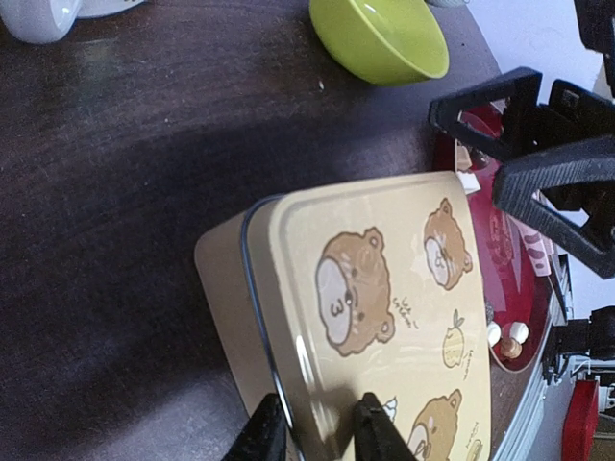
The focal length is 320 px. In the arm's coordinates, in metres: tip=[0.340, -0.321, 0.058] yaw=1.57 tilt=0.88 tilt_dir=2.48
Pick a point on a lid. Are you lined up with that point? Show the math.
Lid: at (363, 271)
Going straight down, the gripper lands at: (319, 407)
Offset right in the image ≈ 0.010 m
Offset up in the image ≈ 0.044 m
Image right, in the arm's axes = (cos(yaw), sin(yaw)) = (cos(1.57), sin(1.57)) = (0.001, 1.000)
Image up, in the arm's axes = (-sin(yaw), cos(yaw)) = (-1.000, 0.001)
Move = offset right · image right + offset up · image up = 0.010 · (0.001, 1.000) + 0.044 · (-1.000, 0.001) = (-0.044, 0.010) m
Goal = tip + move = (0.340, -0.321) + (-0.044, 0.010) = (0.296, -0.311) m
Distance to move = √((-0.044)² + 0.010²) = 0.045 m
Lined up (within 0.02 m)? 0.045 ≥ 0.02, so no
